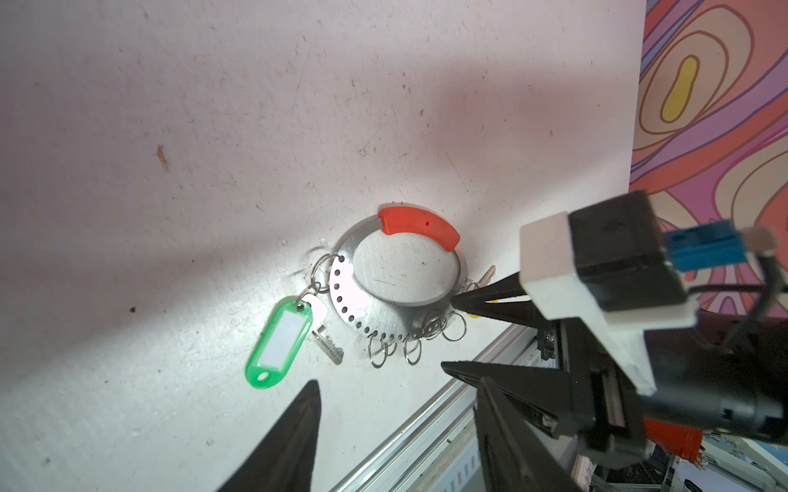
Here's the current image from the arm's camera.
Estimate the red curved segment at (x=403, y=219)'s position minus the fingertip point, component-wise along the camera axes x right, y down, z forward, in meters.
(0.006, -0.065, 0.099)

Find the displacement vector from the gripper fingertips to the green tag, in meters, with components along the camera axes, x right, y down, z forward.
(-0.061, -0.003, 0.060)

